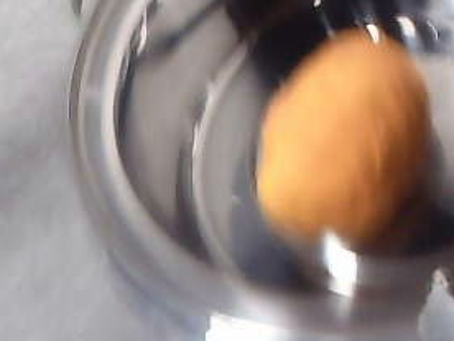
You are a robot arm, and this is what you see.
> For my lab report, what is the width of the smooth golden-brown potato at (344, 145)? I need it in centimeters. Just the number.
6.7
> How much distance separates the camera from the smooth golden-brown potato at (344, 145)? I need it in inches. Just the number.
11.2
